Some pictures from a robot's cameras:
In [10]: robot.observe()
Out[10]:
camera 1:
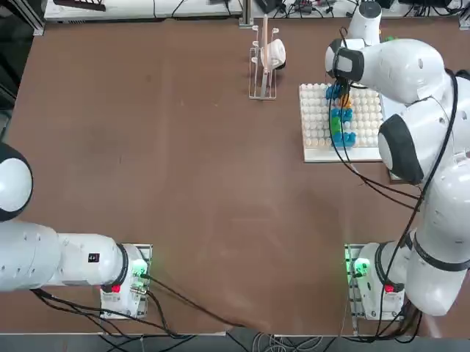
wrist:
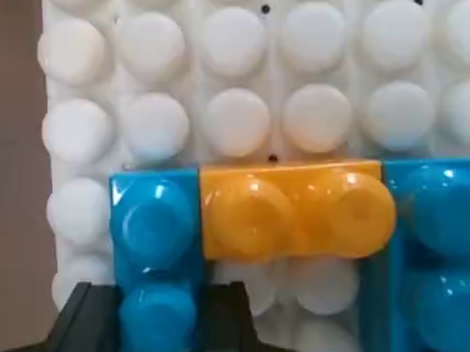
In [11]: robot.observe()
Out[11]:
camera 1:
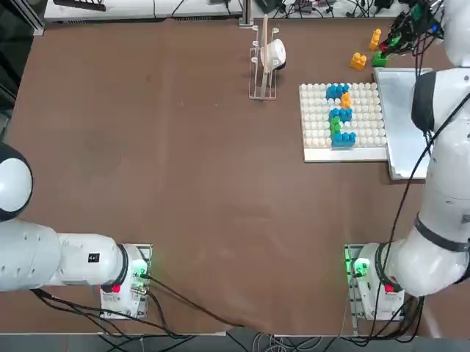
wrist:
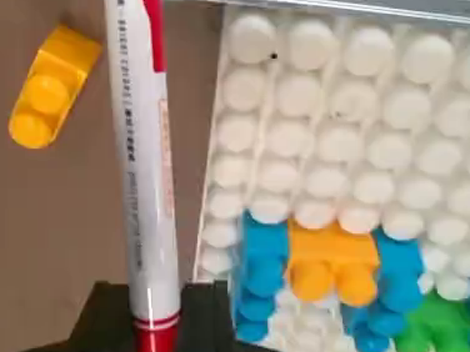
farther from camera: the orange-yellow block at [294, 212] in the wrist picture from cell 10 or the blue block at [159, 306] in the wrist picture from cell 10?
the orange-yellow block
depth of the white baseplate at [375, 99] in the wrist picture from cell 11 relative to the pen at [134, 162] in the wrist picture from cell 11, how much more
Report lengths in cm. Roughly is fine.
17 cm
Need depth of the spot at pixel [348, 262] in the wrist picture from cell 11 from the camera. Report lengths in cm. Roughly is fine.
34 cm
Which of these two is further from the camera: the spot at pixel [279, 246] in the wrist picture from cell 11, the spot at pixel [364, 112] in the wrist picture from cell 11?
the spot at pixel [279, 246] in the wrist picture from cell 11
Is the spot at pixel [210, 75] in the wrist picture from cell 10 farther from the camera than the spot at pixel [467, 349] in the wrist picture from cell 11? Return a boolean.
false
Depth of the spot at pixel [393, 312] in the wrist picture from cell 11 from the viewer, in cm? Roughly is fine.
36 cm
